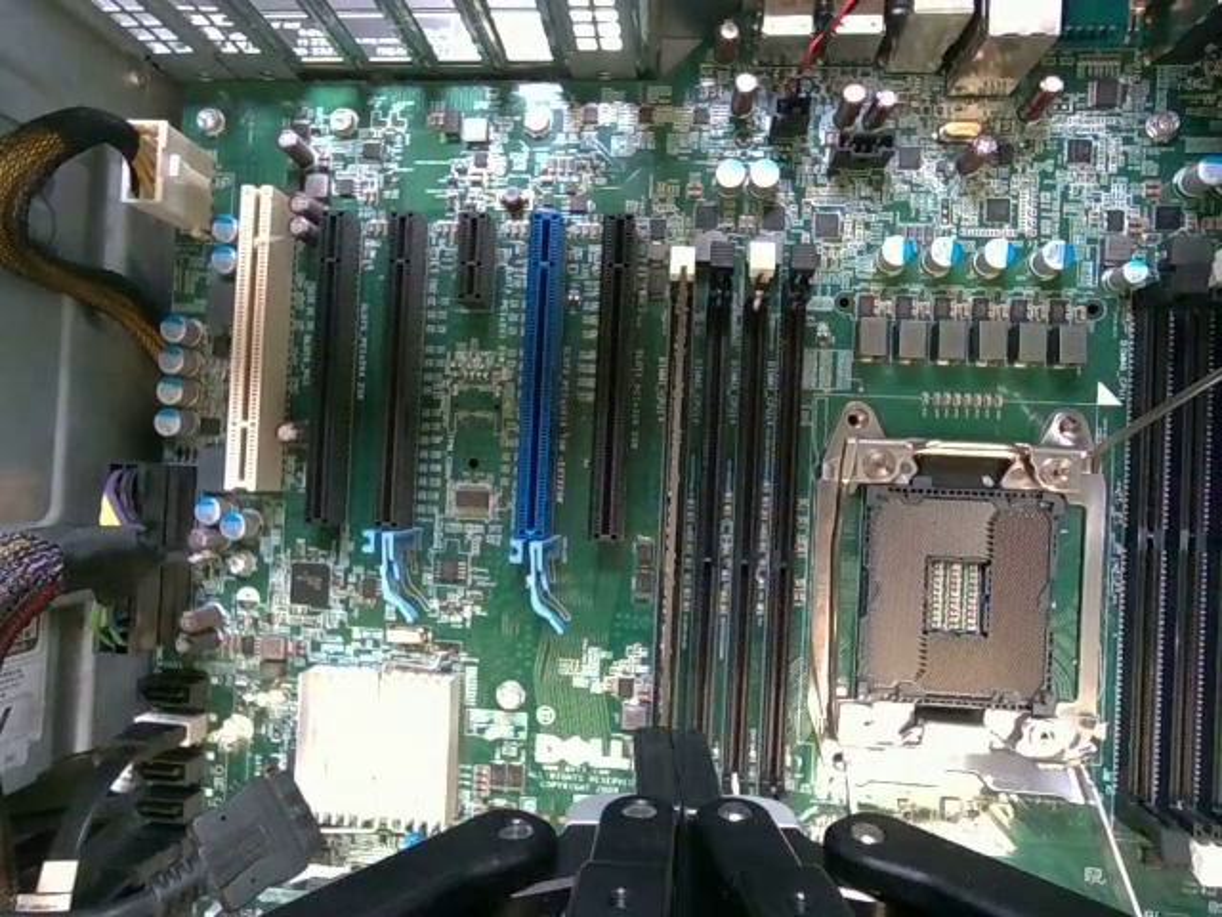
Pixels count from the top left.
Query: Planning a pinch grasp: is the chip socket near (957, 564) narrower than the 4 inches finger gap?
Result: Yes
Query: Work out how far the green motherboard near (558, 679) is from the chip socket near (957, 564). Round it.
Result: In the real scene, the green motherboard near (558, 679) and the chip socket near (957, 564) are separated by 5 inches, point to point.
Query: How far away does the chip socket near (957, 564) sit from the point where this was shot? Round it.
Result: Along the camera's viewing axis, the chip socket near (957, 564) is 8 inches out.
